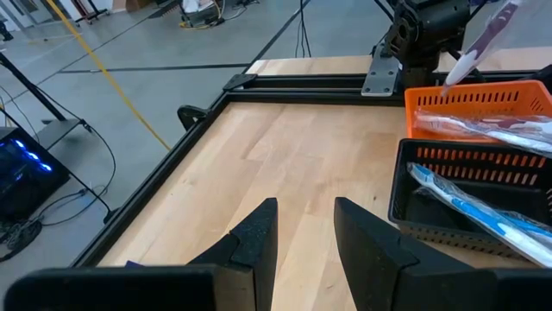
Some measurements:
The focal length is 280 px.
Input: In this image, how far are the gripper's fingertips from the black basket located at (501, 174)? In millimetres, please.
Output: From the fingertips, the distance to the black basket located at (501, 174) comes to 294 millimetres.
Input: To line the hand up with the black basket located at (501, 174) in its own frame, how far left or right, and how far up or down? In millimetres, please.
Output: In the end effector's frame, pointing the fingers straight at the black basket located at (501, 174) calls for a shift of 228 millimetres to the right and 61 millimetres down.
